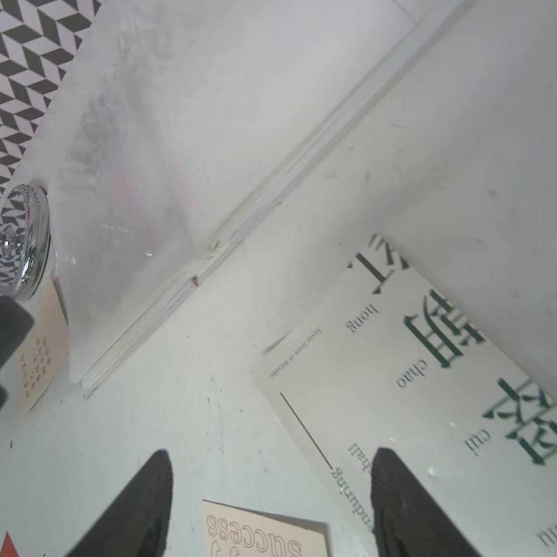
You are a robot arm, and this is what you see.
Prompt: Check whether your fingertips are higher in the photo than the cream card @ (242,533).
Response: Yes.

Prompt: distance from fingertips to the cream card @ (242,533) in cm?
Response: Around 12.9 cm to the cream card @ (242,533).

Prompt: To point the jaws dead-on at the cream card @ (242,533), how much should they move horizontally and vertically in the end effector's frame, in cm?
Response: Move 0.5 cm left and 12.2 cm down.

